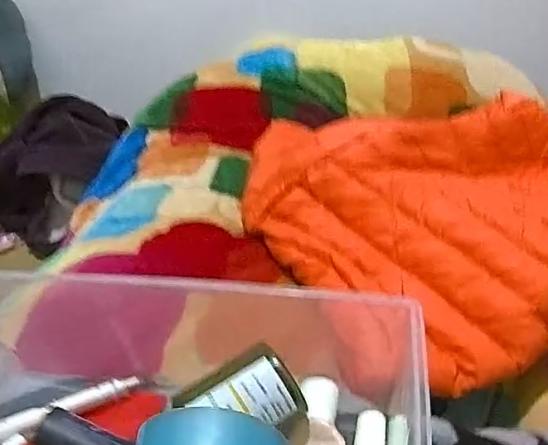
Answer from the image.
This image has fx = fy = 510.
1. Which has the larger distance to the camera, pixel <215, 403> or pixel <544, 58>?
Pixel <544, 58>.
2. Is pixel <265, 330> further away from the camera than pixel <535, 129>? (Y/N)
N.
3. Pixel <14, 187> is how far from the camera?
920 millimetres.
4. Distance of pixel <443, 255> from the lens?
450 millimetres.
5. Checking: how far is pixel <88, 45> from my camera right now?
1689 millimetres.
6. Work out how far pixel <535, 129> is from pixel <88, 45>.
1564 millimetres.
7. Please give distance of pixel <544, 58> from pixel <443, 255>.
1413 millimetres.
